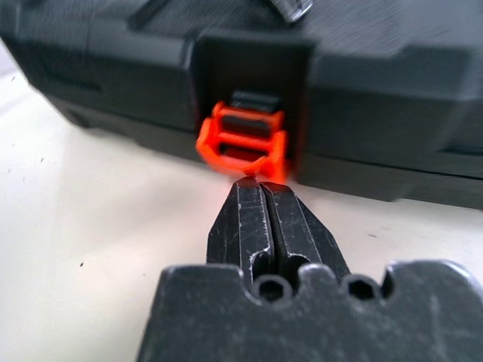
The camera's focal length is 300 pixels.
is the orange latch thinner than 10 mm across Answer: no
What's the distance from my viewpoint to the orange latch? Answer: 109 mm
